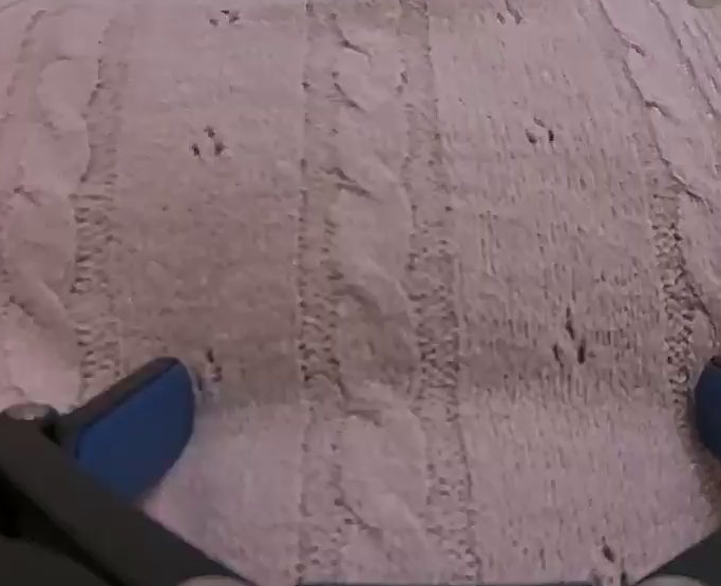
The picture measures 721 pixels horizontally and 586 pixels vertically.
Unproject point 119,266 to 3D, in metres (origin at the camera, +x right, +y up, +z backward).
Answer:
(-0.050, 0.005, -0.158)

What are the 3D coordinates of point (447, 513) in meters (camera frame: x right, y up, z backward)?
(0.014, -0.039, -0.134)

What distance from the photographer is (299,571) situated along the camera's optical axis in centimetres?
13.0

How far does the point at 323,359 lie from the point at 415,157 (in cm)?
4.7

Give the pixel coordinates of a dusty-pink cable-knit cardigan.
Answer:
(389,119)

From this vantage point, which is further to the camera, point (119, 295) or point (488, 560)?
point (119, 295)

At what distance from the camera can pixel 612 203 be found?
0.16m

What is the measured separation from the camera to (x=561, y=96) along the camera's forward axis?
173 mm

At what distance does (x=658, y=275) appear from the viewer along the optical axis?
0.492 ft

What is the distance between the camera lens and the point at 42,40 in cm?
19.2

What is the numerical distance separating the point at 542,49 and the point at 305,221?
0.252 ft

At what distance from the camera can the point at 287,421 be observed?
0.481 feet

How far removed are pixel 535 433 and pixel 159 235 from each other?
3.31 inches

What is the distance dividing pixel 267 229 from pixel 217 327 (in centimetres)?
2.2

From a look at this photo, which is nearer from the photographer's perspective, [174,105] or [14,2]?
[174,105]

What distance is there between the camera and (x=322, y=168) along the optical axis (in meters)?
0.16

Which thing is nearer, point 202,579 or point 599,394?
point 202,579

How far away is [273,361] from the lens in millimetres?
151
